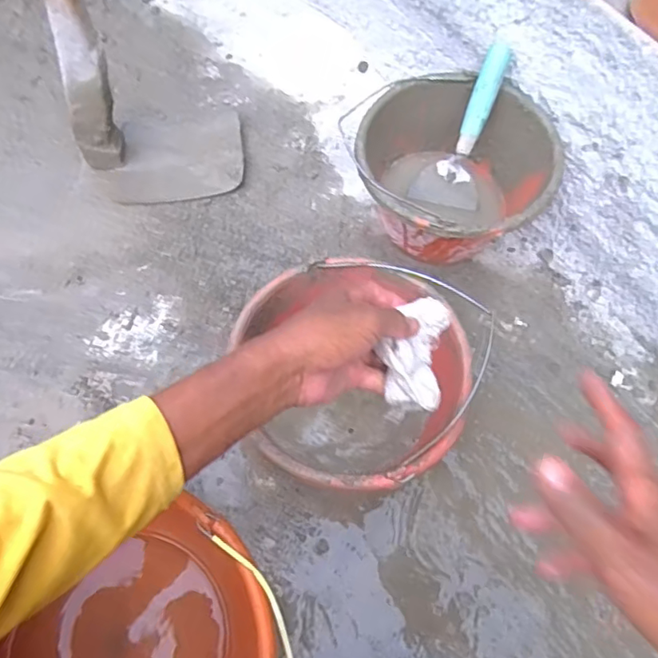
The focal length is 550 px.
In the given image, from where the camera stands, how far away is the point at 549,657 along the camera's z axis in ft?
1.895

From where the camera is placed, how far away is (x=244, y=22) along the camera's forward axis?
102.1cm

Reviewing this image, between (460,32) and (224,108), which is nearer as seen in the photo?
(460,32)

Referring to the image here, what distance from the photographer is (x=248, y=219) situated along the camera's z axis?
0.817 m

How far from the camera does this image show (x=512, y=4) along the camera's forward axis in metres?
0.699

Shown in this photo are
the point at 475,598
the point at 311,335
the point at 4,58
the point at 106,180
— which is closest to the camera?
the point at 311,335

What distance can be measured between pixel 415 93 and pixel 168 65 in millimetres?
493

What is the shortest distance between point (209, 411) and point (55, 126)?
2.483 feet

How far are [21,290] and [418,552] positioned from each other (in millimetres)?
615

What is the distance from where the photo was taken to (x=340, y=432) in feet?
1.885

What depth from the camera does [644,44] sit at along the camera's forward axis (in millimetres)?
597

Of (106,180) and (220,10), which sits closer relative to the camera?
(106,180)

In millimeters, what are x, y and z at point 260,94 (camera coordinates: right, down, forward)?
(-118, -405, 950)

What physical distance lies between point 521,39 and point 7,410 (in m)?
0.788

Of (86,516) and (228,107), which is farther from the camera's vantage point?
(228,107)

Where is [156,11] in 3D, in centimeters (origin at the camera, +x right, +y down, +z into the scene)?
(-32.3, -59.5, 103.0)

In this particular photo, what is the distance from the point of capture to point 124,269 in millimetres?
768

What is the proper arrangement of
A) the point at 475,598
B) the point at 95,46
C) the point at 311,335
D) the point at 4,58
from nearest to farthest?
1. the point at 311,335
2. the point at 475,598
3. the point at 95,46
4. the point at 4,58

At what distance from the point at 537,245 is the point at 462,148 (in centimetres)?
19.5

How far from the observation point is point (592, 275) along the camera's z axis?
2.526 feet

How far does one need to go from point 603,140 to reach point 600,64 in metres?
0.085

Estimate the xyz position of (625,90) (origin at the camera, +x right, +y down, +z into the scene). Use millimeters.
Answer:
(338, -272, 625)

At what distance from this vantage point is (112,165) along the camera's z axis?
2.728 feet
